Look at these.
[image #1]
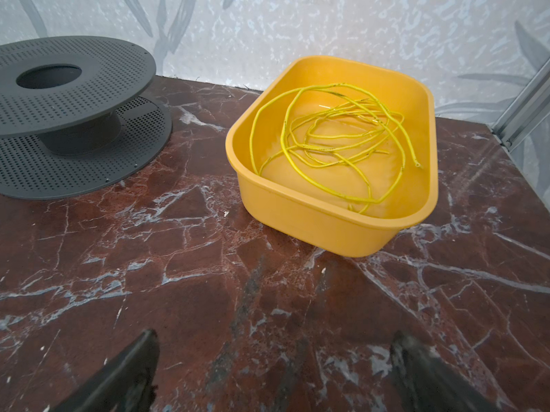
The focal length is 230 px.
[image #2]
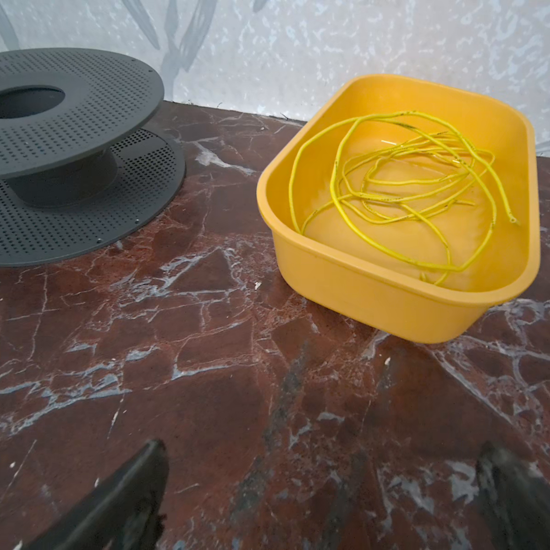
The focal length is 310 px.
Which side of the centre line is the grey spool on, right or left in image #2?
left

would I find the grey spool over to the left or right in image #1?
left

